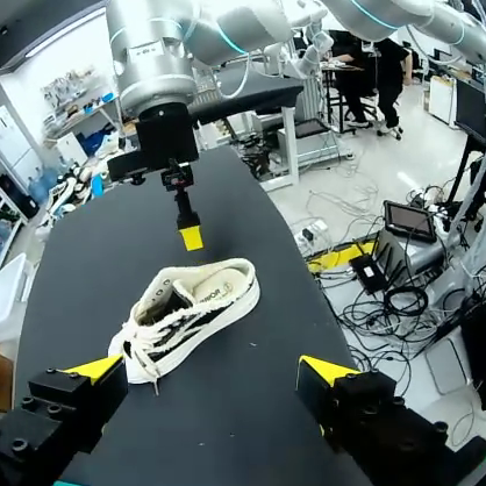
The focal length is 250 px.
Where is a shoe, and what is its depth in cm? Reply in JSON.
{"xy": [190, 302], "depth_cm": 31.4}
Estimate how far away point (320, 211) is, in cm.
143.3
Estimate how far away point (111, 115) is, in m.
3.44
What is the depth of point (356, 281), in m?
1.02
